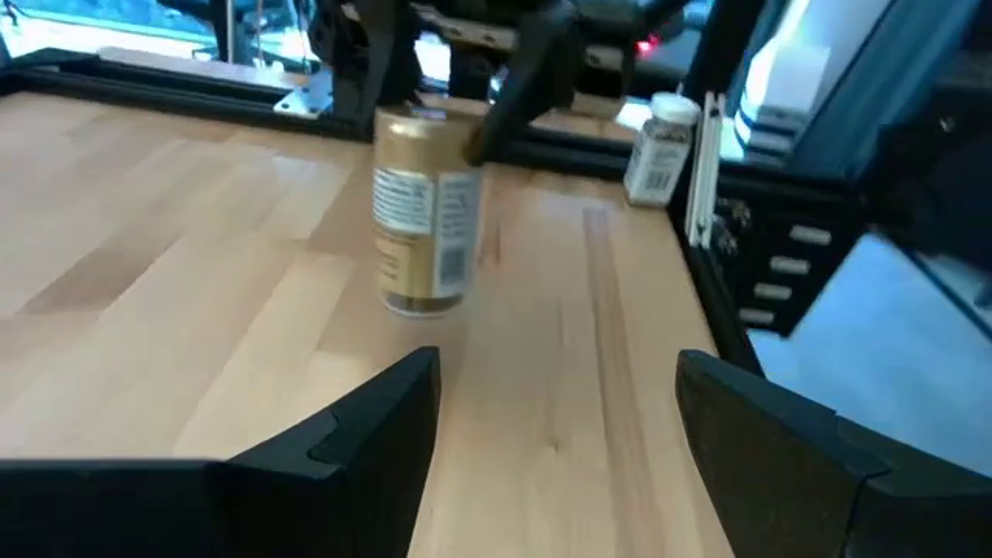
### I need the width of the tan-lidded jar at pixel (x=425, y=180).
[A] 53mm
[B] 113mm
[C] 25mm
A

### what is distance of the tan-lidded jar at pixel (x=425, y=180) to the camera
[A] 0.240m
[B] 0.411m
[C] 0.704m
A

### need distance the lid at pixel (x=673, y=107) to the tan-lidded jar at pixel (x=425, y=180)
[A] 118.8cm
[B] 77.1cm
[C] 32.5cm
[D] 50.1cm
C

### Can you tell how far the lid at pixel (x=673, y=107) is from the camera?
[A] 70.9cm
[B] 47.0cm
B

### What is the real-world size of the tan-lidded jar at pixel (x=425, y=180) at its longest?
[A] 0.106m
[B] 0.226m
A

